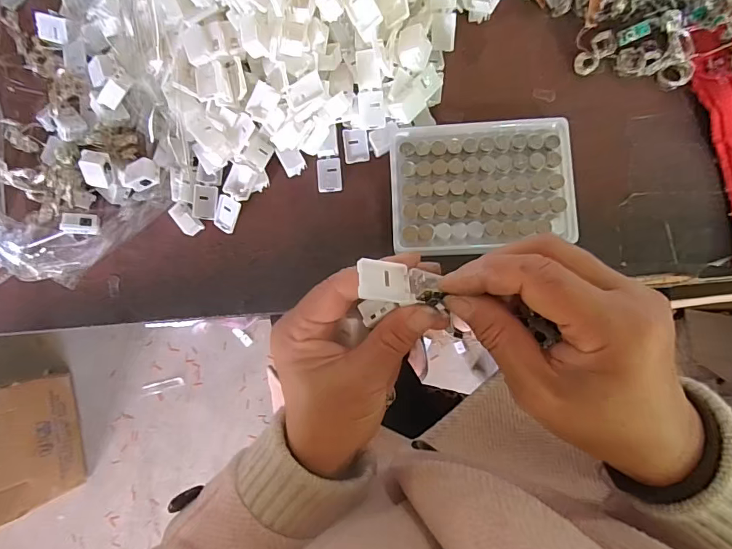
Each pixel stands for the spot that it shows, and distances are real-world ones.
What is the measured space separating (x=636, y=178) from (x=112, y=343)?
1.142m

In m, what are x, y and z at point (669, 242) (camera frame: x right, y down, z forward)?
(0.228, -0.024, 0.345)

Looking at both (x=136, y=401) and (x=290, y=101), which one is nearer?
(x=290, y=101)

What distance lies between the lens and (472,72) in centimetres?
36.9

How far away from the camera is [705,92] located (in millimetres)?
345

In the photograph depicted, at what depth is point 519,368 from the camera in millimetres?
205

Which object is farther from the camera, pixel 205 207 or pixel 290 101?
pixel 205 207

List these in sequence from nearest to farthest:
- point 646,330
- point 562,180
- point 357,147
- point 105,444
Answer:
point 646,330, point 562,180, point 357,147, point 105,444

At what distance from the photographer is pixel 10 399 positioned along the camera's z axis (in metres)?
0.852

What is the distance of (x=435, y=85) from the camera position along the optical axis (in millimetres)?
353

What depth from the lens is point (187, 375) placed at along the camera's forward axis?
3.491ft

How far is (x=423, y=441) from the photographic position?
0.372 metres

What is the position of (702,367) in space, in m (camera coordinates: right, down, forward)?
(0.664, 0.183, 0.910)

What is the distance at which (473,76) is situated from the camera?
368mm

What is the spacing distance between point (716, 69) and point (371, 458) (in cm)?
38.4

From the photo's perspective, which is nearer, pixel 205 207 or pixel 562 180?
pixel 562 180

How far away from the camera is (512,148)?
33.0 cm

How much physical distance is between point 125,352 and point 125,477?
29.7 centimetres

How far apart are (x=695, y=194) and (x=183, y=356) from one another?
3.393 feet

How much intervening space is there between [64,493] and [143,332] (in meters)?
0.402

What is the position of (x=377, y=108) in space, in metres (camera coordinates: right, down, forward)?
(0.008, -0.126, 0.335)

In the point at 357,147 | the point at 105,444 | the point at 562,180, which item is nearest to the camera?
the point at 562,180

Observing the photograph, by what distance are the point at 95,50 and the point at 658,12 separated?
44.0 centimetres
